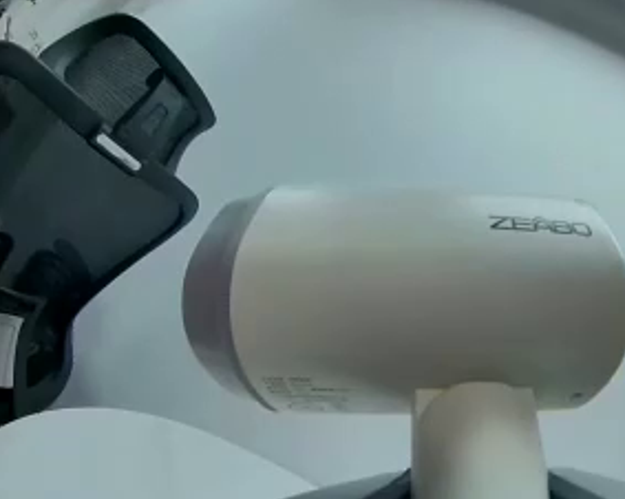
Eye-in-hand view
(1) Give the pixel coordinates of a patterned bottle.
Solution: not in the image
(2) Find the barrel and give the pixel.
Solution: <422, 301>
